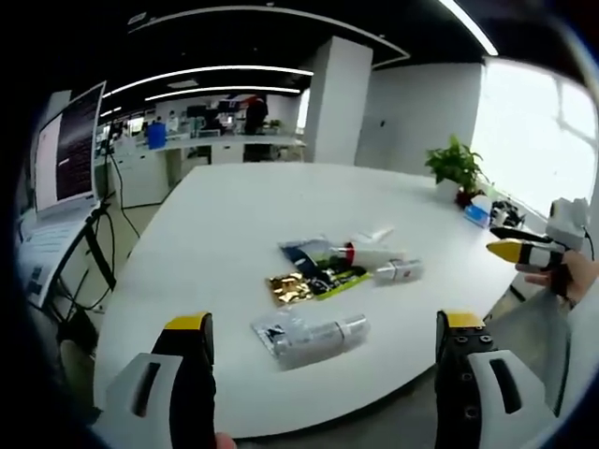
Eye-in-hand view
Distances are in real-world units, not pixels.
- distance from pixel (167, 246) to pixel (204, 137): 3.22 m
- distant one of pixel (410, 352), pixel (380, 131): pixel (380, 131)
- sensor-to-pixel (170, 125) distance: 3.33 m
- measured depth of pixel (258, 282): 0.30 m
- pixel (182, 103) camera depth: 3.38 m
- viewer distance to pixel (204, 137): 2.63 m
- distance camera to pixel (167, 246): 0.33 m
